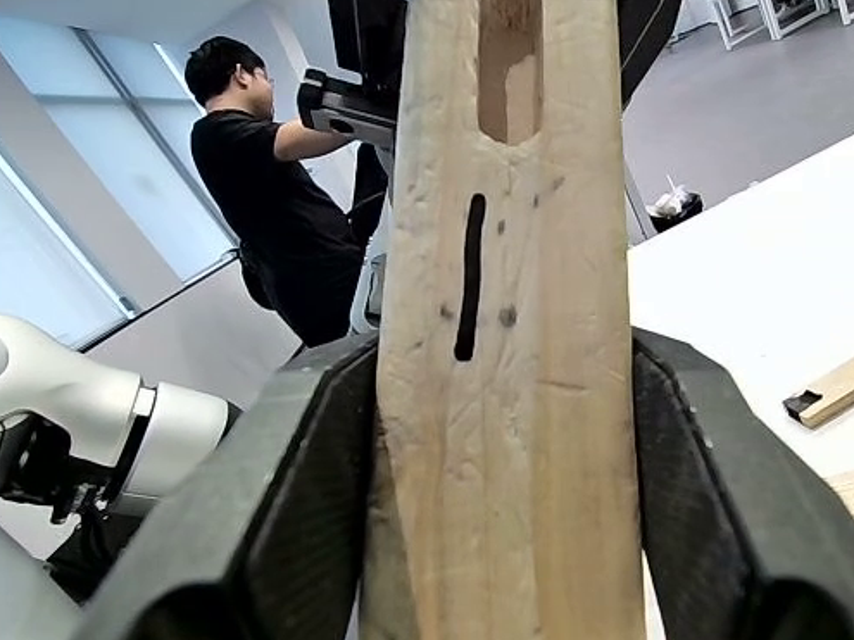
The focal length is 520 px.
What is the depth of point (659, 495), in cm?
6.9
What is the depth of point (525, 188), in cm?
8.1
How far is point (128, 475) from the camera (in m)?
0.273
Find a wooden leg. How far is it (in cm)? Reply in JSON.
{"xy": [502, 589], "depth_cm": 7.1}
